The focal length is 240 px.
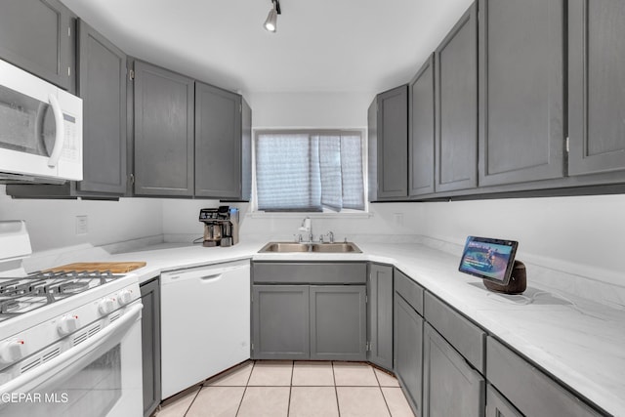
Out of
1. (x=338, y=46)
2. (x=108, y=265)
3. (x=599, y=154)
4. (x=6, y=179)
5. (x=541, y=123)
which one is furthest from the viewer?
(x=338, y=46)

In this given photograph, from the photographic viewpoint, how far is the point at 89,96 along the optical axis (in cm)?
136

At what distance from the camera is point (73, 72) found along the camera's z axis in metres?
1.27

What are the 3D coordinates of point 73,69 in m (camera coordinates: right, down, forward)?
(-1.26, -0.73, 1.27)

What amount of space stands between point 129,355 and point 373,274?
1.55 metres

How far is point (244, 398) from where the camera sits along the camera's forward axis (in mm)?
1608

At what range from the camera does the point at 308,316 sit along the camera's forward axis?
189 cm

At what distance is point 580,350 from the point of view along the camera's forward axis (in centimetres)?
64

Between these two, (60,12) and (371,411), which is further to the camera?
(371,411)

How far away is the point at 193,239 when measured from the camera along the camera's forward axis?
245cm

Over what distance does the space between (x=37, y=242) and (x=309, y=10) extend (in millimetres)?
2114

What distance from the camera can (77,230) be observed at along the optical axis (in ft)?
5.30

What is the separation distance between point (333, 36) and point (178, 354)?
241 centimetres

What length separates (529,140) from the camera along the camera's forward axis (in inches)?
34.9

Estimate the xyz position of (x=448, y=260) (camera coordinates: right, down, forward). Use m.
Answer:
(0.96, 0.37, 1.69)

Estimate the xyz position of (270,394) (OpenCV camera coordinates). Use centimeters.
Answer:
(-29, 128, 165)

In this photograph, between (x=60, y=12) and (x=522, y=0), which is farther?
(x=60, y=12)

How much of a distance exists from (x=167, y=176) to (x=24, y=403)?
55.3 inches

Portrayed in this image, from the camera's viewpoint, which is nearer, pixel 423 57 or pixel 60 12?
pixel 60 12

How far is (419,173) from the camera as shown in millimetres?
1809

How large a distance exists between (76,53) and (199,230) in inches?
62.8

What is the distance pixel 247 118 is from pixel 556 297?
2.52m

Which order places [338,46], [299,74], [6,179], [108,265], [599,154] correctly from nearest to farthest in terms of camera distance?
[599,154] < [6,179] < [108,265] < [338,46] < [299,74]
